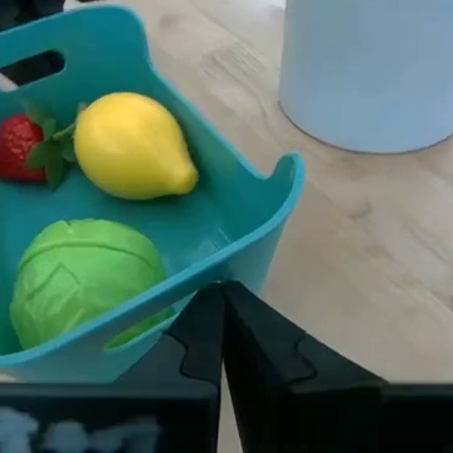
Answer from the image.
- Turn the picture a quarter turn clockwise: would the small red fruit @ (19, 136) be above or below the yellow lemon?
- above
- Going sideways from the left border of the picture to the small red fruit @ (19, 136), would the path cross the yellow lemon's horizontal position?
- no
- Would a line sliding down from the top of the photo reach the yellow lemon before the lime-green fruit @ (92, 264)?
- yes
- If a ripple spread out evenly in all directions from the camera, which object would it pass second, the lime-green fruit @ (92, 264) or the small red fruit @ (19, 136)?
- the small red fruit
